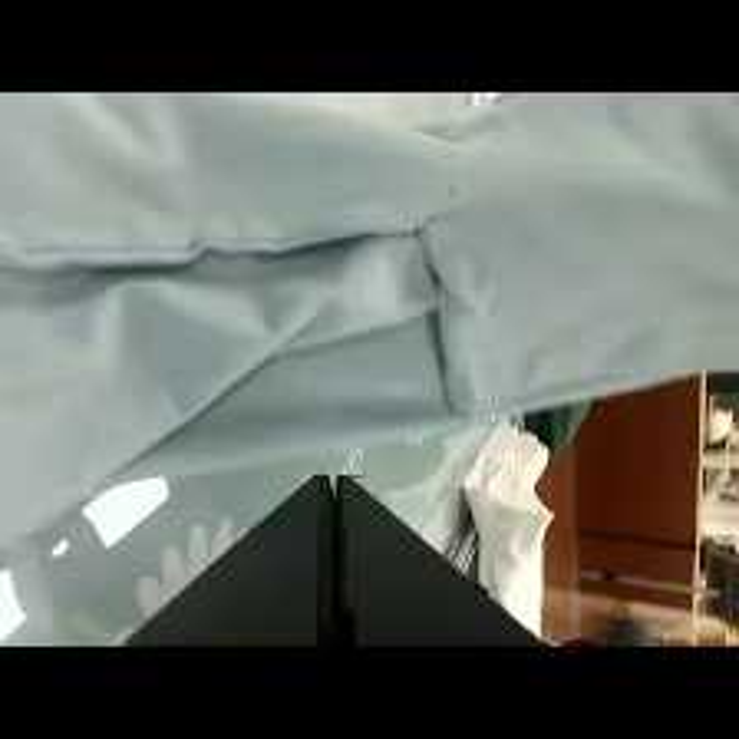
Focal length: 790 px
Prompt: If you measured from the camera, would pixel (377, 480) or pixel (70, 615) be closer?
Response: pixel (70, 615)

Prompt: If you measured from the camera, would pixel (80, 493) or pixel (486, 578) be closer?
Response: pixel (80, 493)

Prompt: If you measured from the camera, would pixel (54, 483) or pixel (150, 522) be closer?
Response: pixel (54, 483)

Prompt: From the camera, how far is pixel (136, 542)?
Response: 327 mm

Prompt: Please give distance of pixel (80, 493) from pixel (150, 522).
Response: 43 mm

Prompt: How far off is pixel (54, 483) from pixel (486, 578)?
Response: 527 mm

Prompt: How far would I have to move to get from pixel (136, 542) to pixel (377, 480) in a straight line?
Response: 239 mm

